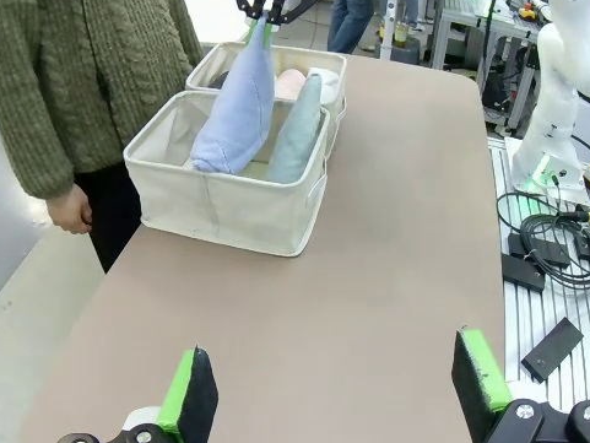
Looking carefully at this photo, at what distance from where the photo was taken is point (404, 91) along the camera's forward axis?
105.5 centimetres

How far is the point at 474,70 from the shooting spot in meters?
3.08

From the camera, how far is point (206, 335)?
1.882ft

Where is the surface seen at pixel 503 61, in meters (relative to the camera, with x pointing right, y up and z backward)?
(1.571, 1.197, -2.943)

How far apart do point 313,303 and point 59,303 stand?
55.60 inches

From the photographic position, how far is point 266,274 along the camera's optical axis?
650mm

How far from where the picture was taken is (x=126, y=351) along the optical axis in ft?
1.79

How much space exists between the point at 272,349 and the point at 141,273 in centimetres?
23.5

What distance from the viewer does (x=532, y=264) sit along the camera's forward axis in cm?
84.5

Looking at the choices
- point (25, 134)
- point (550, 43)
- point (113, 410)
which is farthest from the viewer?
point (550, 43)

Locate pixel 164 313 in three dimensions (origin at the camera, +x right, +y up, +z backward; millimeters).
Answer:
(-182, -129, -595)

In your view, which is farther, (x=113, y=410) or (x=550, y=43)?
(x=550, y=43)

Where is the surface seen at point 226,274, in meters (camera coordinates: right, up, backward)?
(-0.101, -0.078, -0.647)

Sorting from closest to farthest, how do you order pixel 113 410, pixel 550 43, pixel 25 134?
pixel 113 410, pixel 25 134, pixel 550 43

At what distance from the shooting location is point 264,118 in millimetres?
645

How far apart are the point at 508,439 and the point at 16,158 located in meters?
0.72

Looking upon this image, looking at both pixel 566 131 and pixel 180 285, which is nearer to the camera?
pixel 180 285

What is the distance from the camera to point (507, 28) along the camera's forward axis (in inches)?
86.45

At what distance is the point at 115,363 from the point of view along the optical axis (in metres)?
0.53

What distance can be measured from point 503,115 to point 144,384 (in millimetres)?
2743

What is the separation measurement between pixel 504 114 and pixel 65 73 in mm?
2663

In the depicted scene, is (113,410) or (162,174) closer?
(113,410)

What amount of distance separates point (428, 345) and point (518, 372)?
0.866 feet
